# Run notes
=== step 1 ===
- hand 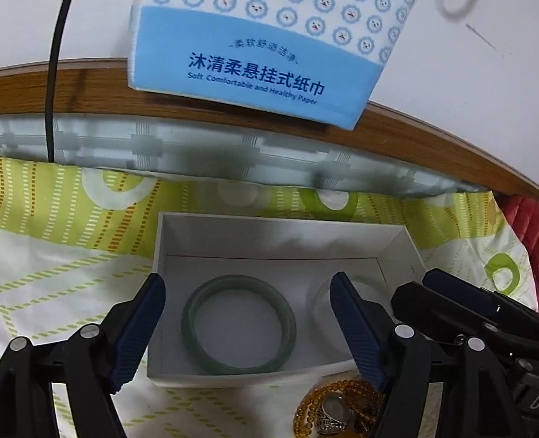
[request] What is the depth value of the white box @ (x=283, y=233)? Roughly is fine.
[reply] Maybe 18 cm.
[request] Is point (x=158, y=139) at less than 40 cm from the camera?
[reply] Yep
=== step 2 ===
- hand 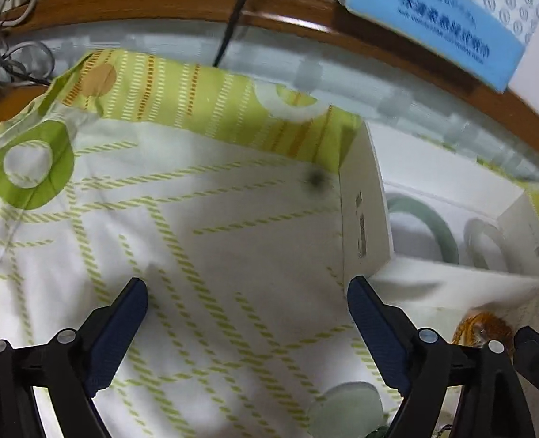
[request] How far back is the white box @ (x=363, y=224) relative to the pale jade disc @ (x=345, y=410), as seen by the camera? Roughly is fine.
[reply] About 3 cm.
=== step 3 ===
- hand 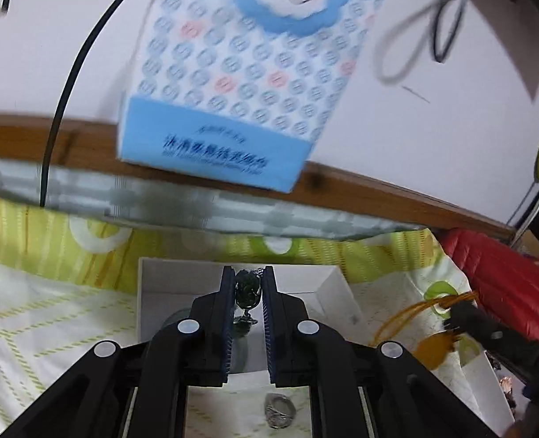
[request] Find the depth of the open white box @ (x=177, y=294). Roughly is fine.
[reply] Roughly 22 cm.
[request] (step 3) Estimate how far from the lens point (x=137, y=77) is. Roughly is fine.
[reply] Roughly 14 cm.
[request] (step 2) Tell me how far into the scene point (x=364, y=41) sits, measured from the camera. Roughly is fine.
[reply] The depth is 17 cm.
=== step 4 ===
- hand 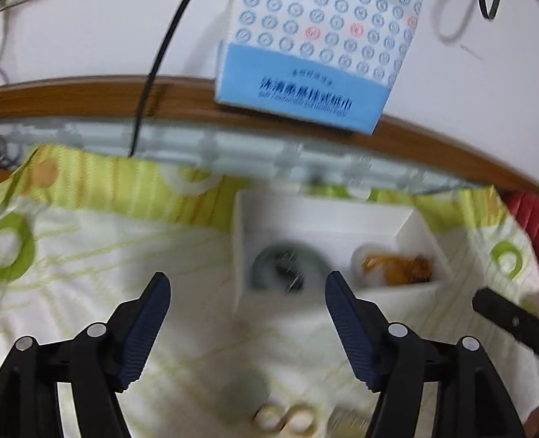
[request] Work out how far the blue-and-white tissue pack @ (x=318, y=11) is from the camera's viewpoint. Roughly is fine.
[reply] Around 15 cm.
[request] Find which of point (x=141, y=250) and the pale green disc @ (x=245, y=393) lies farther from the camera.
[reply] Looks like point (x=141, y=250).
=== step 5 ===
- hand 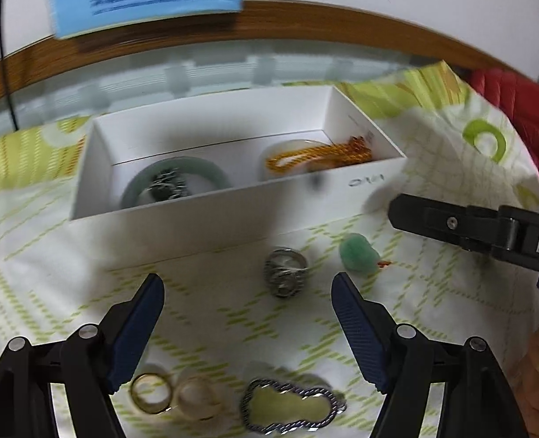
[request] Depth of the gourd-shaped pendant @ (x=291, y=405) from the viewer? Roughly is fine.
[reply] The gourd-shaped pendant @ (x=291, y=405) sits about 10 cm away.
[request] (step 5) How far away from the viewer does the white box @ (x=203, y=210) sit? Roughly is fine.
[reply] The white box @ (x=203, y=210) sits about 12 cm away.
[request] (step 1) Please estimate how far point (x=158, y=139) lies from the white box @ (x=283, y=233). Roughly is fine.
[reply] 15 cm or so.
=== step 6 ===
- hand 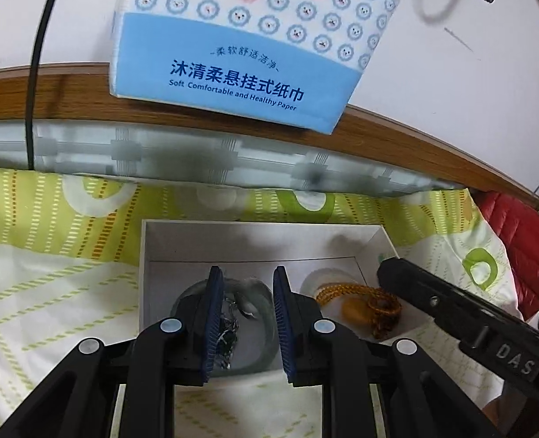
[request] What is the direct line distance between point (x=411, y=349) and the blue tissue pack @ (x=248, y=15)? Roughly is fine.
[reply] About 15 cm apart.
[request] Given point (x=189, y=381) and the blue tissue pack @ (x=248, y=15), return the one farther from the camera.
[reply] The blue tissue pack @ (x=248, y=15) lies farther out.
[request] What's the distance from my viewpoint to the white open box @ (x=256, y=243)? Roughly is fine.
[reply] Roughly 19 cm from the viewpoint.
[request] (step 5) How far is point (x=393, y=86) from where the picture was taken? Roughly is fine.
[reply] That's 27 cm.
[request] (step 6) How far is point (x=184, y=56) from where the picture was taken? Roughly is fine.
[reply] Close to 12 cm.
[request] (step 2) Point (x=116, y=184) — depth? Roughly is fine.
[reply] Maybe 14 cm.
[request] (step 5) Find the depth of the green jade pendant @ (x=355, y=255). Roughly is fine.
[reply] About 15 cm from the camera.
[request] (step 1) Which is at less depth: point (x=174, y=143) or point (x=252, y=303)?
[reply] Point (x=252, y=303), I think.
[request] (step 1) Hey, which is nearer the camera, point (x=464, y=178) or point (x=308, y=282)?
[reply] It's point (x=308, y=282).
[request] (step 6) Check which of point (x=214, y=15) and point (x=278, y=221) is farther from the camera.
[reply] Point (x=278, y=221).
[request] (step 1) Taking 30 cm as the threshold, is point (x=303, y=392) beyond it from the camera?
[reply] Nope
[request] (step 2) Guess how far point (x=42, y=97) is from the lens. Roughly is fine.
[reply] Roughly 14 cm.
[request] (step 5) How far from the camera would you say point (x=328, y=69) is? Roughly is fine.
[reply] I'd say 27 cm.
